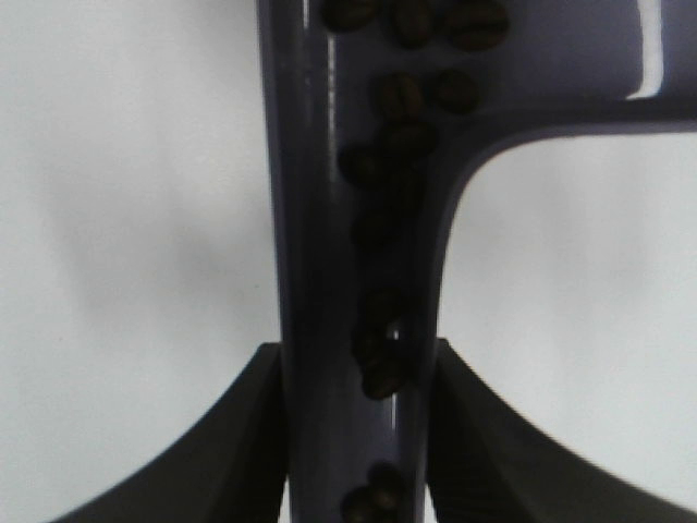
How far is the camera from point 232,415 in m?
0.086

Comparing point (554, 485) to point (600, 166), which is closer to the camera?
point (554, 485)

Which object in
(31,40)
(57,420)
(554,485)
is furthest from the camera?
(57,420)

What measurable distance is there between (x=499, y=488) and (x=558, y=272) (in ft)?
0.346

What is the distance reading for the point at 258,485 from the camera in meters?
0.089

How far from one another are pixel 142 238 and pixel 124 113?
1.35 inches

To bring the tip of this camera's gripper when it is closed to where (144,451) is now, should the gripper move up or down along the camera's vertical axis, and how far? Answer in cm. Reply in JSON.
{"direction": "down", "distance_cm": 3.7}

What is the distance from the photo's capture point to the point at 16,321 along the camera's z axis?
0.158m

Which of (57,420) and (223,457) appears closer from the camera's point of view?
(223,457)

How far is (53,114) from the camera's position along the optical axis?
14.2 cm

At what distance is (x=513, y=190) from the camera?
153 millimetres

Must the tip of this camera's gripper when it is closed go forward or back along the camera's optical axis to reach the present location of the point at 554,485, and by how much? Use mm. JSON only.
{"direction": "back", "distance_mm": 55}

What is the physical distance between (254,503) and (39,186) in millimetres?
108

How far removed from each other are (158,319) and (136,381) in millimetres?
22

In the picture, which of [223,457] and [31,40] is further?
[31,40]

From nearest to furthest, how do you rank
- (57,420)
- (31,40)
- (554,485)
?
(554,485)
(31,40)
(57,420)

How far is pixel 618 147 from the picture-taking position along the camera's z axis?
15.1 cm

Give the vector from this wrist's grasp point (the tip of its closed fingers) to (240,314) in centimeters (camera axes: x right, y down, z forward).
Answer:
(-3.2, -0.9, 4.0)

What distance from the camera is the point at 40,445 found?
170mm

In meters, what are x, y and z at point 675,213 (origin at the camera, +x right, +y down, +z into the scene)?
(0.095, -0.007, 0.156)

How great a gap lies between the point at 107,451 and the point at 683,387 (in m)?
0.184

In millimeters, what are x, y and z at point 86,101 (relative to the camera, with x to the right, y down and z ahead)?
(-68, -36, 142)

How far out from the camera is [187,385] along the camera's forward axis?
6.56 inches

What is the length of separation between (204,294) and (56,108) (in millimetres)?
63

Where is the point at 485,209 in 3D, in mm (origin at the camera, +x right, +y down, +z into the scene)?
(40, -8, 154)

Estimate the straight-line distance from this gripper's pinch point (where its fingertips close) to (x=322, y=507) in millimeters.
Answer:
38

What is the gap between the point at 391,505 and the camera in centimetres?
13.3
